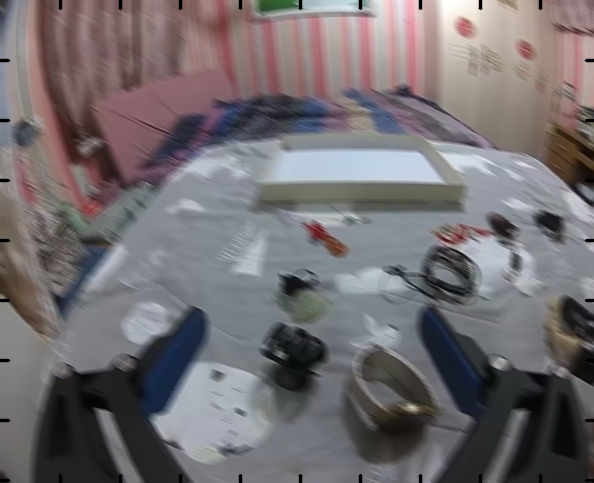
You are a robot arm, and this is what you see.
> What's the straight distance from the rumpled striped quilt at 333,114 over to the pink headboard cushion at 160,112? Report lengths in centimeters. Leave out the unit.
125.5
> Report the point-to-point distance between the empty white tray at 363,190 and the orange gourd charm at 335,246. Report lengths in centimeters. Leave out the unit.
11.2
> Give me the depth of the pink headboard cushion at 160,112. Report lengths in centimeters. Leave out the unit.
153.7
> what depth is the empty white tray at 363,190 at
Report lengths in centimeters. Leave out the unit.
36.8
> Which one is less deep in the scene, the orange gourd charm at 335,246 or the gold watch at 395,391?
gold watch
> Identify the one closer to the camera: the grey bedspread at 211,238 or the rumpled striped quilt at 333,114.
grey bedspread
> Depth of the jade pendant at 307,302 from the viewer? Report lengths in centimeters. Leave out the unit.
24.7
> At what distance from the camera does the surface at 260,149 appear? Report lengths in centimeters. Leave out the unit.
57.9
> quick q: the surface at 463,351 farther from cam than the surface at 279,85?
no
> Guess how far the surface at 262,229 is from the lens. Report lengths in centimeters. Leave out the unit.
35.3
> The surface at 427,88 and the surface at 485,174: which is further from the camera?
surface at 427,88
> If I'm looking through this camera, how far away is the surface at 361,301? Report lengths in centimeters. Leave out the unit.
24.9
